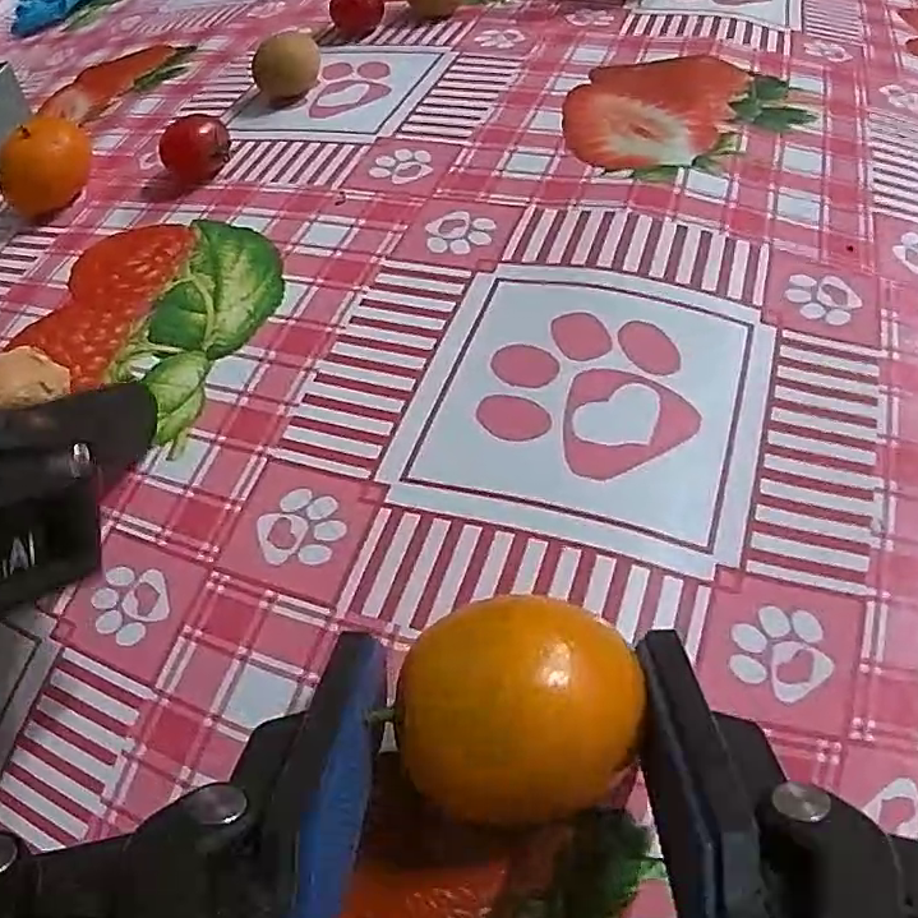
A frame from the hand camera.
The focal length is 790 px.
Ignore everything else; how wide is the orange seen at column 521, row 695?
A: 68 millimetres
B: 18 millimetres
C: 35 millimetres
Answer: C: 35 millimetres
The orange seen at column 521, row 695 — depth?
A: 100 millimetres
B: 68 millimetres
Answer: A: 100 millimetres
